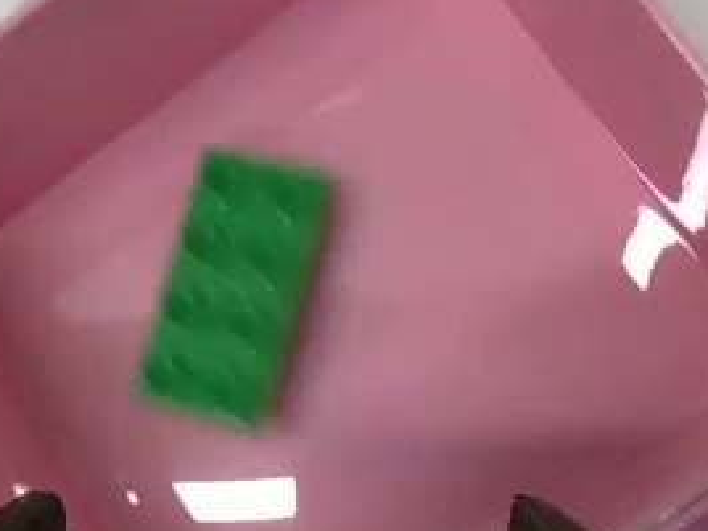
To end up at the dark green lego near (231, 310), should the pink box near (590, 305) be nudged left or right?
left

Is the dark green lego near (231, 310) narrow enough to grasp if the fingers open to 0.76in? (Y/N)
N

